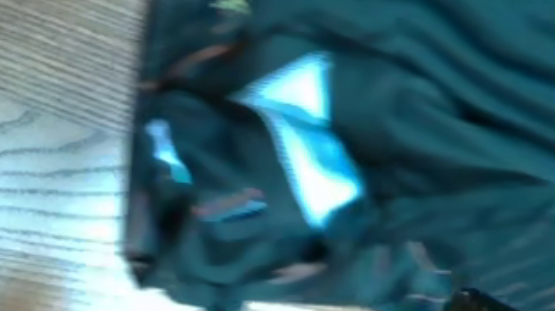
[request] Taking depth into account, what's the distance between the point at 90,109 and the point at 529,18? Give it in meters. Format: JSON
[reply] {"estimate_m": 0.184}
[request] is the point at 418,290 more distant from the lens than the point at 223,20
Format: JSON
[reply] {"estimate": true}
[request] Which is nearer in depth, the point at 496,178 or the point at 90,109? Format: JSON
[reply] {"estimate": "point at 90,109"}
[request] Give the depth of the point at 181,151 relative to the camera. Give it in meters. Format: JSON
[reply] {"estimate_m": 0.248}
[request] How distant is the point at 223,20 from the point at 397,171? Give it in meters. Format: JSON
[reply] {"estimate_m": 0.103}
[request] What is the distance between the camera and the point at 397,171? Give it in meters. Format: JSON
[reply] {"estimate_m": 0.267}
[request] From the camera, how far is the point at 529,18? Give it in meters. Format: JSON
[reply] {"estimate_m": 0.247}
[request] How far is the point at 418,290 to the point at 181,151? Give it in meters. Format: JSON
[reply] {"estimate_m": 0.133}
